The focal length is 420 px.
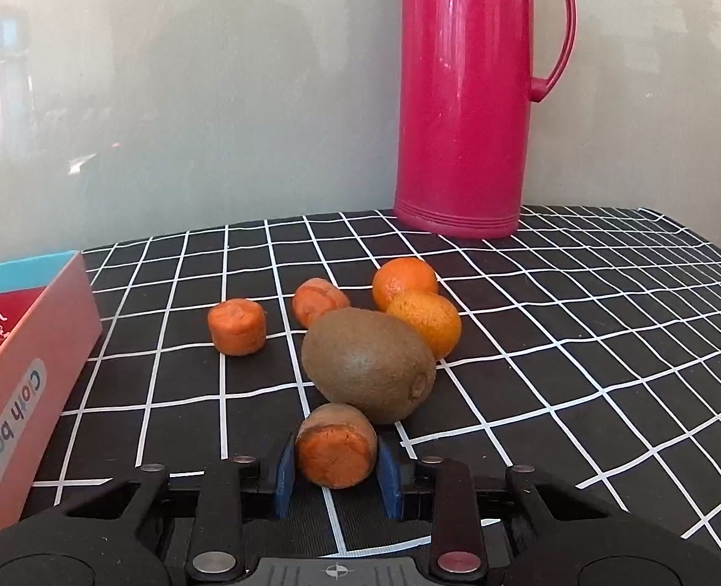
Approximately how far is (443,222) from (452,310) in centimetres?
19.2

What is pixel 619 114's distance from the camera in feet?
1.64

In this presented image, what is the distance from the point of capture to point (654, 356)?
0.23 m

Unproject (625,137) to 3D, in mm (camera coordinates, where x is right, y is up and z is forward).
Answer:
(409, 252, 520)

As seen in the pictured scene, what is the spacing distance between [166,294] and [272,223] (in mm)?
151

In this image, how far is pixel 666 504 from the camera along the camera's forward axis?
130 mm

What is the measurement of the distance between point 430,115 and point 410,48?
0.07 meters

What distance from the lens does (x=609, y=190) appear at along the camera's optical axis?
553 mm

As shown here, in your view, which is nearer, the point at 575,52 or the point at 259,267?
the point at 259,267

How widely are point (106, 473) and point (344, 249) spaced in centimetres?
25.4

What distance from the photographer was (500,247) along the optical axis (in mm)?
368

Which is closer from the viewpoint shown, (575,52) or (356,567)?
(356,567)

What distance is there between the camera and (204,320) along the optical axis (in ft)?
0.82

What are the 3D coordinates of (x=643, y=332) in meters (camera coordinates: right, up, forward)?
(0.206, -0.022, 0.253)

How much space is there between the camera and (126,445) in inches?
6.20

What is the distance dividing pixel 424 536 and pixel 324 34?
437 mm

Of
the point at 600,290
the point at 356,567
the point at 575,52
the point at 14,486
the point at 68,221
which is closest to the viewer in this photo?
the point at 356,567

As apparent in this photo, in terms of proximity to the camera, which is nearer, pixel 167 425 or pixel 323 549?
pixel 323 549

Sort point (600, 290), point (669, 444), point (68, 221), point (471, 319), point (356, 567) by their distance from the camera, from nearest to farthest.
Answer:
point (356, 567) < point (669, 444) < point (471, 319) < point (600, 290) < point (68, 221)

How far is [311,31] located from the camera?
37.0 centimetres

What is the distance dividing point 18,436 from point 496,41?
0.43 meters

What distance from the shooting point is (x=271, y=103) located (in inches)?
15.56

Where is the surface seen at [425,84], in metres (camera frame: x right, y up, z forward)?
(0.060, 0.191, 0.344)
